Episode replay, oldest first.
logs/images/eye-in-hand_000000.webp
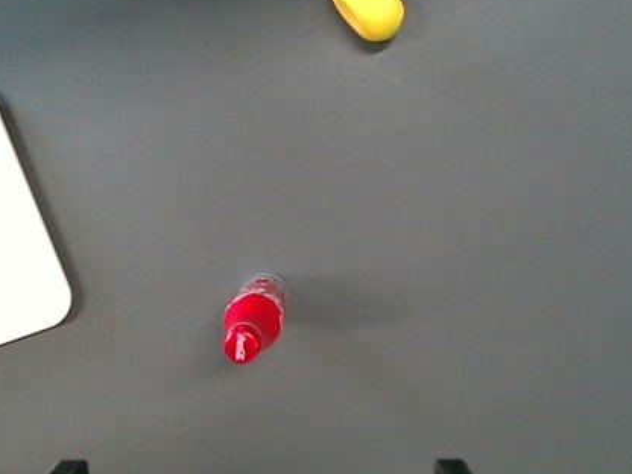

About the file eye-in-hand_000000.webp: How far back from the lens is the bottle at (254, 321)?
Somewhere near 48.2 cm.
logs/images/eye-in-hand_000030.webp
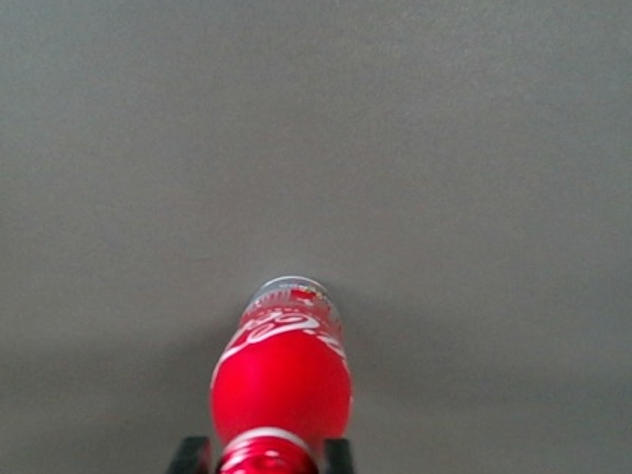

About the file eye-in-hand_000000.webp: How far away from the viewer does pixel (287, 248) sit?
It's roughly 61.1 cm from the lens.
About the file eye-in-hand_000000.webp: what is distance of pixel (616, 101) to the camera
Pixel (616, 101) sits about 60.6 cm away.
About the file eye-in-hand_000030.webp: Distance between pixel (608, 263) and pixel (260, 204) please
Around 18.9 cm.
